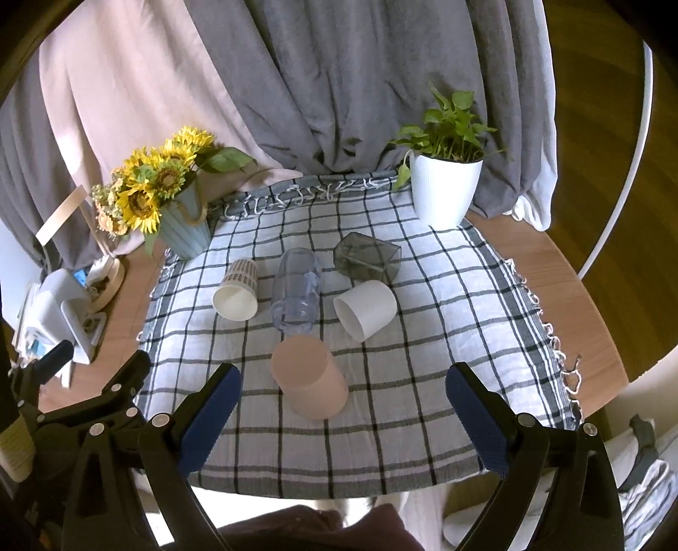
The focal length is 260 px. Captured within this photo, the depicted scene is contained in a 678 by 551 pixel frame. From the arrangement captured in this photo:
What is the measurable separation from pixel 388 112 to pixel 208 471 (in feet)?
2.35

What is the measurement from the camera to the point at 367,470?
0.24m

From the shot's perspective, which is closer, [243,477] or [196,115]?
[243,477]

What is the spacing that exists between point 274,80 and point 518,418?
1.854 ft

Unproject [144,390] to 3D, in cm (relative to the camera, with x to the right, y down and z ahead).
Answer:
(-33.4, 16.7, 32.4)

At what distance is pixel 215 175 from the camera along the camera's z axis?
523 millimetres

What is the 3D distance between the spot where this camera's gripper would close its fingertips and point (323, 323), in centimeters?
25.2

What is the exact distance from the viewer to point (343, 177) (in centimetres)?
57.9

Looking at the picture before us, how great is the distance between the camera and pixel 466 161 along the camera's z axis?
39.5cm

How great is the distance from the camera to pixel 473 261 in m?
0.42

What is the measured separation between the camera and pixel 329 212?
557 millimetres

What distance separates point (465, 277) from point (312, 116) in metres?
0.44

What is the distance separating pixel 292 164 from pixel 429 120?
390 millimetres

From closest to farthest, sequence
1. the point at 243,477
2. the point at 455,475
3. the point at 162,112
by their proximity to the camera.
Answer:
1. the point at 455,475
2. the point at 243,477
3. the point at 162,112

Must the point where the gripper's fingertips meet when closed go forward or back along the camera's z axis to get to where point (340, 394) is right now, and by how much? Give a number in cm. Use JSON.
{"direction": "forward", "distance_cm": 14.2}

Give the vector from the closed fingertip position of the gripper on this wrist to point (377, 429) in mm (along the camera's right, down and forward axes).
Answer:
(41, 127, 146)

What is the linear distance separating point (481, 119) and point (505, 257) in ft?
0.94

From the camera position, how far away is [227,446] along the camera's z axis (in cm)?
27.1

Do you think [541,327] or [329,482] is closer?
[329,482]

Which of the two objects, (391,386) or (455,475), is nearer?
(455,475)

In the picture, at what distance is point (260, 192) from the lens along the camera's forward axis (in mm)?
587

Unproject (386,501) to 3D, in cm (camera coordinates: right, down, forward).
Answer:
(5.0, 23.7, 22.0)

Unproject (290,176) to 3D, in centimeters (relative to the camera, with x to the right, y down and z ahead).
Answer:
(-13.0, -28.7, 60.0)

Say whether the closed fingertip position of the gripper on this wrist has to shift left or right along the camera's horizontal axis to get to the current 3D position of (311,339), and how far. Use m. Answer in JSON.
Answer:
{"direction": "left", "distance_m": 0.031}

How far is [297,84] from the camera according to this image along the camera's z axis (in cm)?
38.8

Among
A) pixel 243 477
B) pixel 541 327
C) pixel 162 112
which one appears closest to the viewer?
pixel 243 477

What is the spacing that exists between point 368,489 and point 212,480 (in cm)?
19.8
